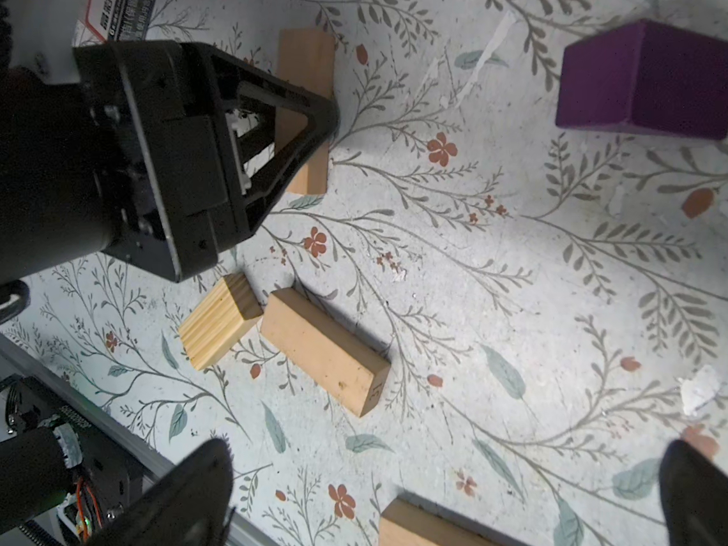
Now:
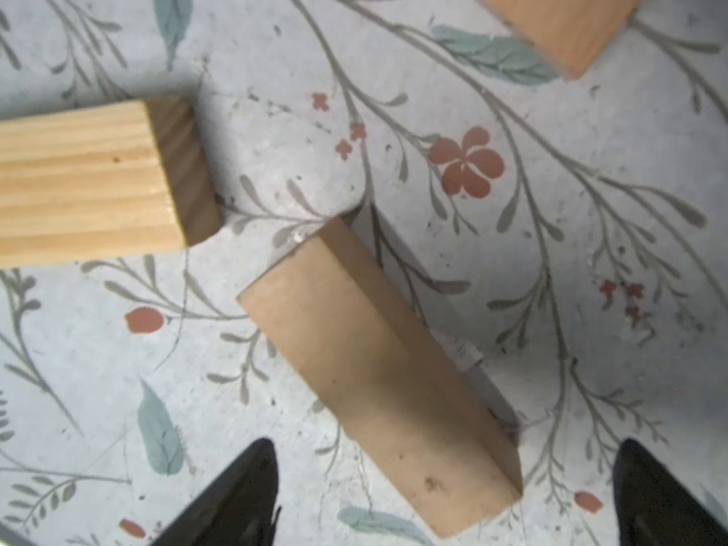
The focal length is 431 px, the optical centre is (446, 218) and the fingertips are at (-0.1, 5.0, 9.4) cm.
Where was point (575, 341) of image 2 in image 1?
[382, 293]
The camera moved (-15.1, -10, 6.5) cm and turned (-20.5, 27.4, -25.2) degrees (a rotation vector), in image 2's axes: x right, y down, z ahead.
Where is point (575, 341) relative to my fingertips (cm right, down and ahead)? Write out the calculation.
Match in image 1: (382, 293)
Lens distortion: small
Corrected for the turn = (382, 293) rotated by (20.5, -27.4, 25.2) degrees = (140, 41)
Shift in x = 140 - 575 = -435 px
Pixels from centre = 140 - 446 = -306 px
Depth = (focal length · move right - pixels from centre · move ahead) / shift = (431 · (-15.1) - (-306) · 6.5) / (-435) = (-6508.1 - (-1989)) / (-435) = -4519.1 / (-435) = 10.4 cm
Right of the camera ≈ 3.1 cm
Down from the camera ≈ 2.8 cm
From the fingertips = (right, down, depth) - fingertips = (3.1, 2.8, 10.4) - (-0.1, 5.0, 9.4) = (3.2, -2.2, 1.0) cm
Between the fingers? no
